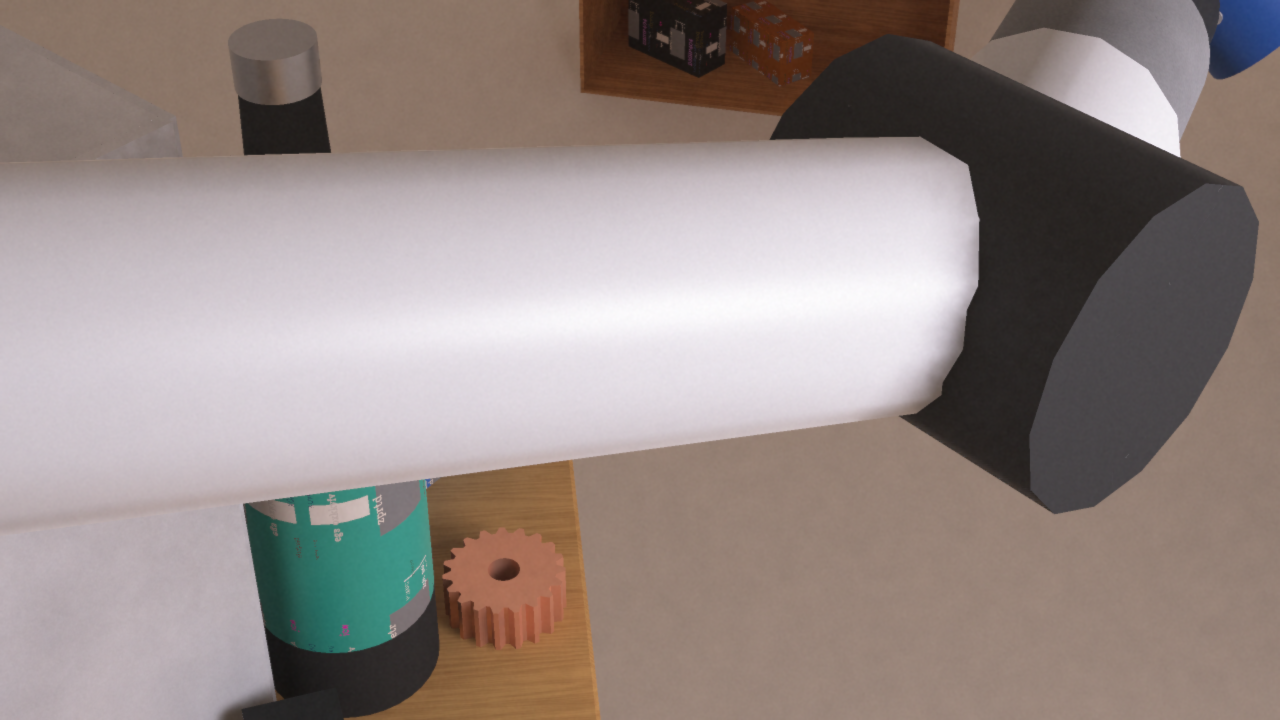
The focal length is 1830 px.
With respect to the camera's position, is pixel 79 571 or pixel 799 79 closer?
pixel 79 571

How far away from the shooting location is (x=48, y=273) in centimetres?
32.5

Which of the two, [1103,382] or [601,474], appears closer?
[1103,382]

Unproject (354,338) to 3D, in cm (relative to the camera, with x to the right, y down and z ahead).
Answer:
(-5.5, -0.4, 35.4)

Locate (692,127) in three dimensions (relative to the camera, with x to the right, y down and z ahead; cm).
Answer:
(7.9, -34.9, 274.8)

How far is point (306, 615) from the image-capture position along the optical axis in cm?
74.0

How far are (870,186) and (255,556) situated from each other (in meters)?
0.389

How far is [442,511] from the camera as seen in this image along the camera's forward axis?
0.879 meters

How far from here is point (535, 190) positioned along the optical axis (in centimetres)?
38.6

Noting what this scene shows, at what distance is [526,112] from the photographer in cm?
278.1

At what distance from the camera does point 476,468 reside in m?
0.399

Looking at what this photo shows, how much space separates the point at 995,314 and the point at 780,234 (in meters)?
0.061

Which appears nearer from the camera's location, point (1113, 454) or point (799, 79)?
point (1113, 454)

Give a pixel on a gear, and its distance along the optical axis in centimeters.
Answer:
[504, 588], 80.6 centimeters

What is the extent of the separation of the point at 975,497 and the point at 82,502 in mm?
1827

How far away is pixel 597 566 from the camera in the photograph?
2005 millimetres

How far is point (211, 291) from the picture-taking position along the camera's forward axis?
1.116 feet

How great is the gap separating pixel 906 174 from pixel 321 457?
0.161 m
